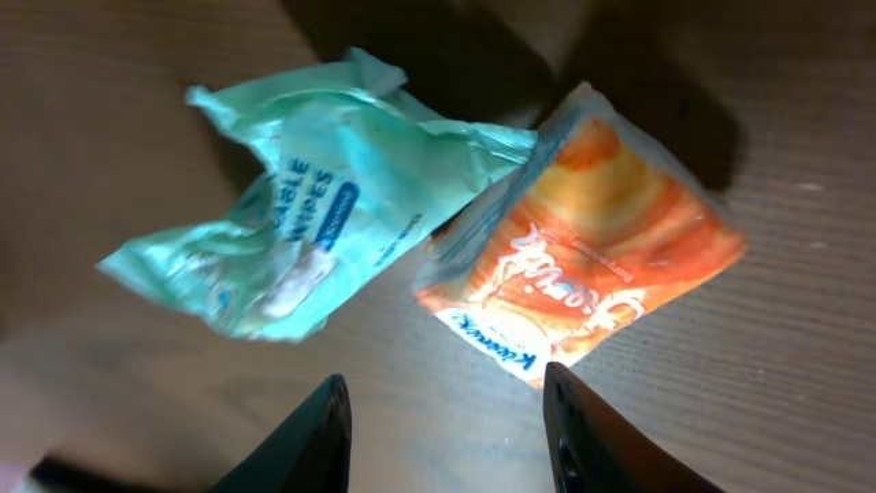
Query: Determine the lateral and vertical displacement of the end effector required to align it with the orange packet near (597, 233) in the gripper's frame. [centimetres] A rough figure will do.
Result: You'd move 4 centimetres to the right and 3 centimetres up.
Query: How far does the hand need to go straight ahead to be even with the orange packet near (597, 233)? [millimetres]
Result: Approximately 22 millimetres.
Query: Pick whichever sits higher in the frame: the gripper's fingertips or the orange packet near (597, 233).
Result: In the frame, the orange packet near (597, 233) appears higher than the gripper's fingertips.
